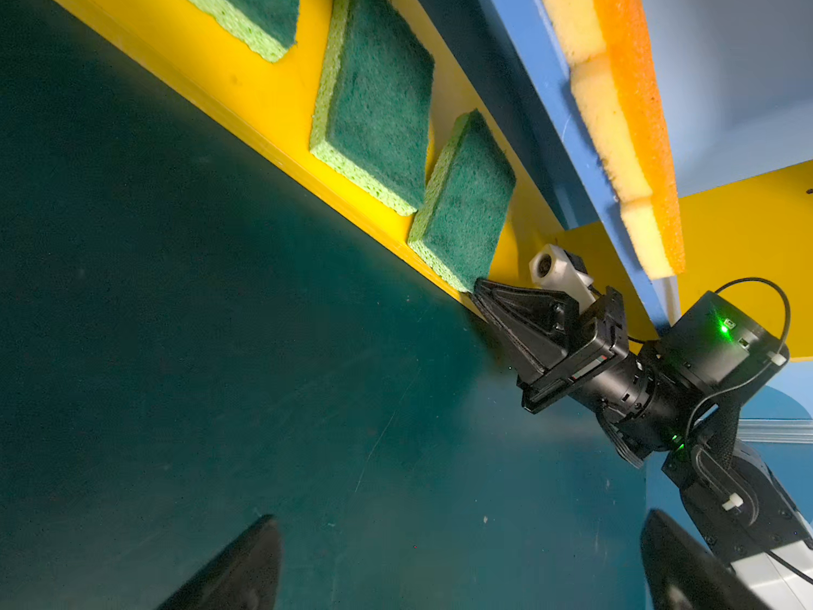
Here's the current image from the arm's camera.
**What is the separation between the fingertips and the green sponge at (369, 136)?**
18.5 cm.

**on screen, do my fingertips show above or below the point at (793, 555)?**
Above.

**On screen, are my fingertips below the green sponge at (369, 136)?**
Yes.

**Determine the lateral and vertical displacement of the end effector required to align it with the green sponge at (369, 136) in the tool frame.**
Left 4.8 cm / up 8.1 cm.

